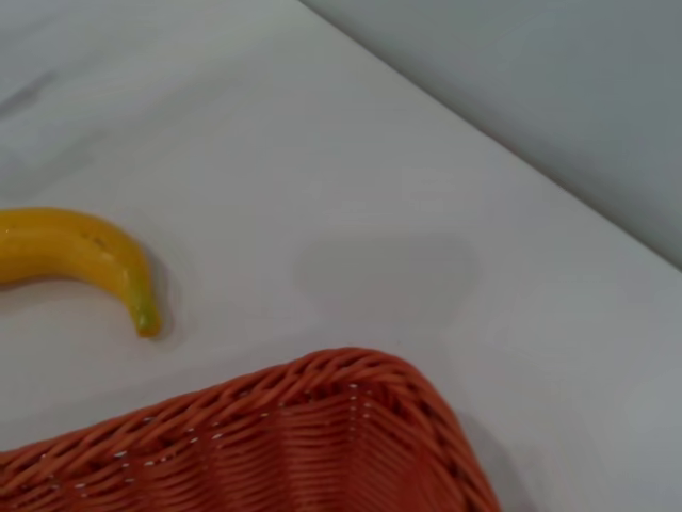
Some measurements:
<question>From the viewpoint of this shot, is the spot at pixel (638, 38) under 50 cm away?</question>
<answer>Yes.</answer>
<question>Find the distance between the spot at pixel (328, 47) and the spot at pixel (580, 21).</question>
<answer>About 20.2 cm.</answer>
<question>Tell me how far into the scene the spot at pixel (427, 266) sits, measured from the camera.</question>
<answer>About 36.6 cm.</answer>
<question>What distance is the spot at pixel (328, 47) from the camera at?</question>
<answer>About 48.5 cm.</answer>
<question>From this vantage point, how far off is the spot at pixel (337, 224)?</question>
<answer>About 38.2 cm.</answer>
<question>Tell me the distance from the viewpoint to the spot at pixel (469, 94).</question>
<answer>About 43.0 cm.</answer>
